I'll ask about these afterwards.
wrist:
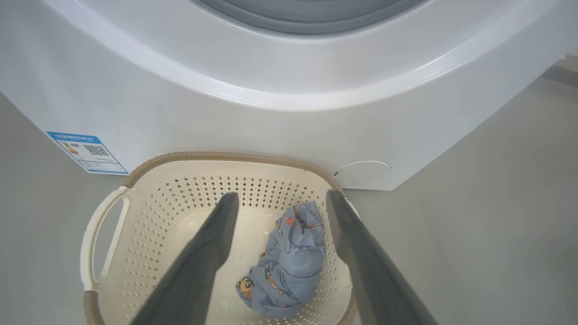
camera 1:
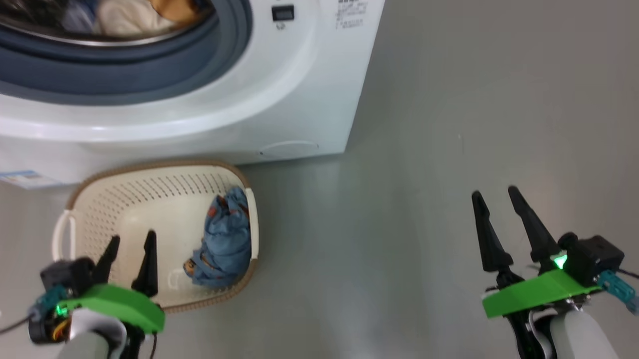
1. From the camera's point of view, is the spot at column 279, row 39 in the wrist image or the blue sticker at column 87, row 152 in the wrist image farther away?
The blue sticker at column 87, row 152 in the wrist image
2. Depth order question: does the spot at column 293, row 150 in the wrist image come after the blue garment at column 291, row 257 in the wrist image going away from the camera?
Yes
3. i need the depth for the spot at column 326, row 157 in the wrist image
0.360 metres
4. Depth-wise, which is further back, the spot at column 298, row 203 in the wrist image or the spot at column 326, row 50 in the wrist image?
The spot at column 298, row 203 in the wrist image
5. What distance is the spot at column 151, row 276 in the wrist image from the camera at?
0.308 metres
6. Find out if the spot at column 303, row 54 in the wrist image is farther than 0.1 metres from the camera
Yes
